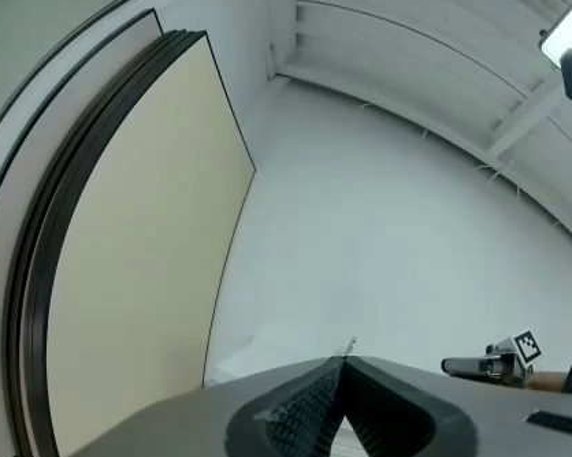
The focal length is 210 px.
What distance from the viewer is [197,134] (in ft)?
2.693

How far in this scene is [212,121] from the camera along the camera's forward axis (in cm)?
89.2

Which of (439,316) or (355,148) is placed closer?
(439,316)

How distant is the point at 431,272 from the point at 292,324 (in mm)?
964

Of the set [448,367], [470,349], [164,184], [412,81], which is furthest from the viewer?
[412,81]

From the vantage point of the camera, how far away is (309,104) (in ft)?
5.527

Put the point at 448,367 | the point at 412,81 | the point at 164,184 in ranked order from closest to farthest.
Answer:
the point at 448,367, the point at 164,184, the point at 412,81

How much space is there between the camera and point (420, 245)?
1.179 meters

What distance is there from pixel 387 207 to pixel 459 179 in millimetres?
764

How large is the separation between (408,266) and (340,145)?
1.018 meters

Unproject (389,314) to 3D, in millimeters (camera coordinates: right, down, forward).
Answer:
(605, 514, 1061)

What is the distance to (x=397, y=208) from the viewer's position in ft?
4.214

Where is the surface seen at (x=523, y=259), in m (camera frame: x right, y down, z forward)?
(1.983, 0.194, 1.016)

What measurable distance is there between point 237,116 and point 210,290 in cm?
126.4

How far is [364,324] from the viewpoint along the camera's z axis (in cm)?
106.0

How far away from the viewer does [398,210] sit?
4.199ft

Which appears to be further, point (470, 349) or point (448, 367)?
point (470, 349)

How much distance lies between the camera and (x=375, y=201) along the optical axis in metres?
1.318

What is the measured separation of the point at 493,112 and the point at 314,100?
1.502 metres

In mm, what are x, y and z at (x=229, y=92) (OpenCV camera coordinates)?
(-432, -951, 1386)

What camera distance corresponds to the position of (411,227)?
1.227 m

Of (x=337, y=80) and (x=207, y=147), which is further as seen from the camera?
(x=337, y=80)

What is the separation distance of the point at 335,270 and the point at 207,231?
0.736 meters
